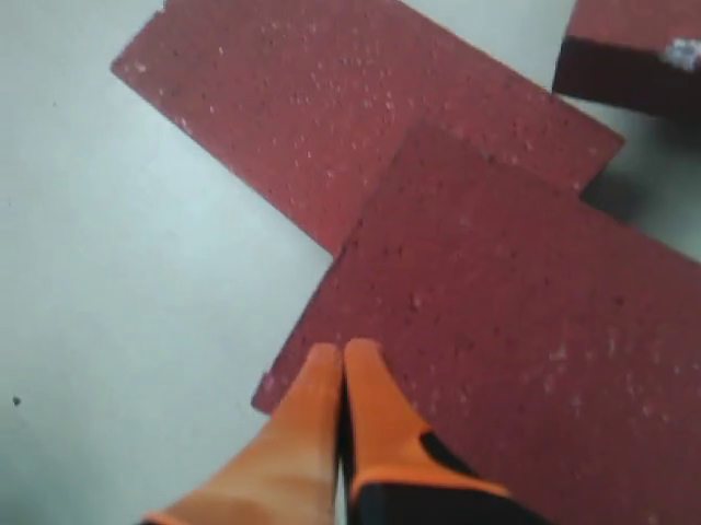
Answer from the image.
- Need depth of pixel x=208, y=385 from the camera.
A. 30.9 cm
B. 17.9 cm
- A. 30.9 cm
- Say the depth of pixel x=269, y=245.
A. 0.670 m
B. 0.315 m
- B. 0.315 m
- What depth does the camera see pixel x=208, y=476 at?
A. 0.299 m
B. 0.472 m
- A. 0.299 m
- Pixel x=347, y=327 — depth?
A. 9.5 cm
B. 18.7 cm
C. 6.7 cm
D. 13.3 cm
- B. 18.7 cm
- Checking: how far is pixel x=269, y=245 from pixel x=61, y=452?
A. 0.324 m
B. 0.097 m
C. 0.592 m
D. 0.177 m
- D. 0.177 m
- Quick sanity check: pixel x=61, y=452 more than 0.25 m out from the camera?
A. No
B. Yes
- B. Yes
